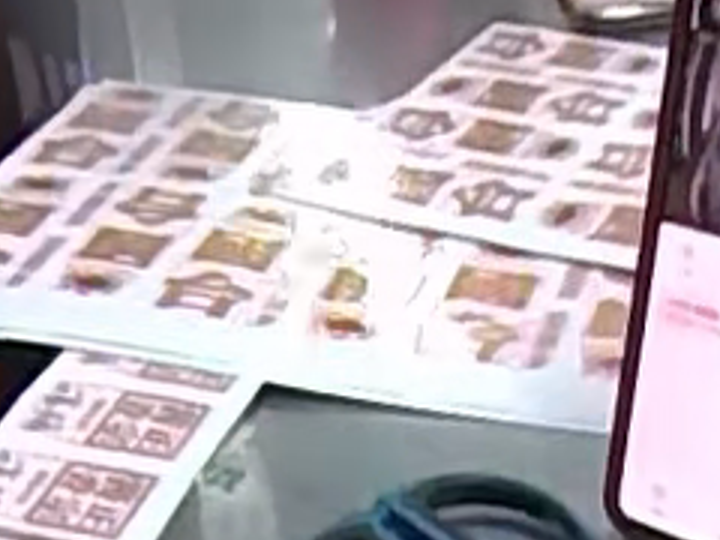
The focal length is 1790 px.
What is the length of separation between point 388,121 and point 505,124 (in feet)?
0.166

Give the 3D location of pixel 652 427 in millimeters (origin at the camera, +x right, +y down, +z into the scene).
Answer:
(82, 44, 501)

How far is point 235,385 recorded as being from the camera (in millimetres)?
590

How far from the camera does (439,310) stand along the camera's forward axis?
642 millimetres

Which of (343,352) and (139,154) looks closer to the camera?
(343,352)

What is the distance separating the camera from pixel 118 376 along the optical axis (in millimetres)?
595

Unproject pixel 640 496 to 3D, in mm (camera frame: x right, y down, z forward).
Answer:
(80, 65, 508)

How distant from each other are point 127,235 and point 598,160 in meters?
0.200

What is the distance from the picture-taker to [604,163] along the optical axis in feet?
2.421

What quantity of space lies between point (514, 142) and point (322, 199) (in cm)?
10.3

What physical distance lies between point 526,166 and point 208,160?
13.1 cm

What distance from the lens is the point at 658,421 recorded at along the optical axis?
1.639 feet

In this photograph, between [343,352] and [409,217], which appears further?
[409,217]

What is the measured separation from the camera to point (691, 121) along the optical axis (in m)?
0.480

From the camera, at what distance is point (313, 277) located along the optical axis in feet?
2.130

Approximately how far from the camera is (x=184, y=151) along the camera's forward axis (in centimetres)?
74.8

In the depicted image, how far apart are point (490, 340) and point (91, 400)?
0.450ft

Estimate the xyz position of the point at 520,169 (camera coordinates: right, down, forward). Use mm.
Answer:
(66, -41, 737)

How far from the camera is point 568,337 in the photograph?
2.031 feet

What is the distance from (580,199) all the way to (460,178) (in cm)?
4.9
